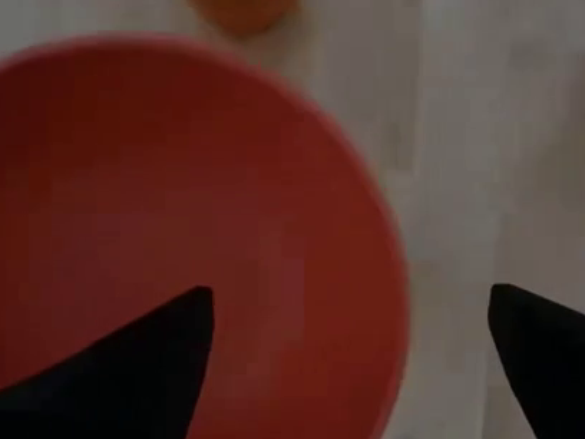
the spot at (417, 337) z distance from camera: 0.20 m
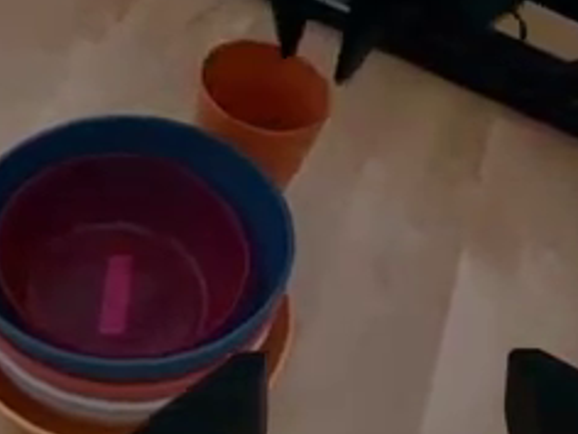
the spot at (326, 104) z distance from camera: 0.46 m
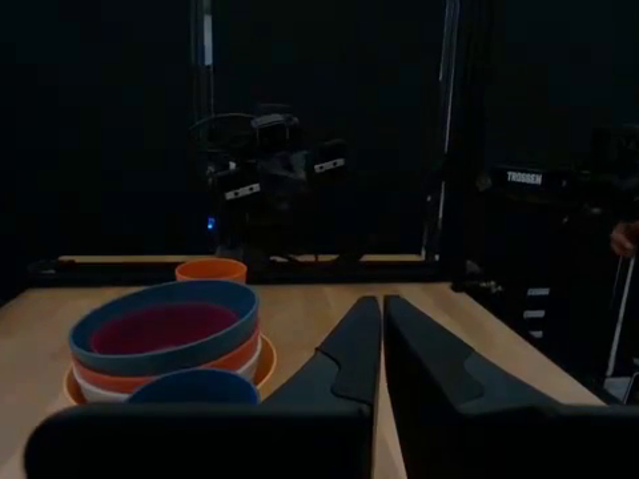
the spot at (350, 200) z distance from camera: 1.48 m
